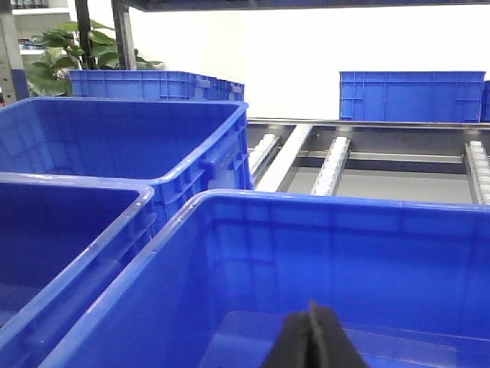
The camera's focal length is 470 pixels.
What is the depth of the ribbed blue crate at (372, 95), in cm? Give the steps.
Actual size ~ 42.8 cm
Edges: (340, 96), (480, 96)
Size in pixels = 480 - 340 = 140 px
Distance = focal length * actual size / size in pixels = 470 * 42.8 / 140 = 143.7 cm
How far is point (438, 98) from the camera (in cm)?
145.4
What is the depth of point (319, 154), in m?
1.133
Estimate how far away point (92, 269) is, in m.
0.403
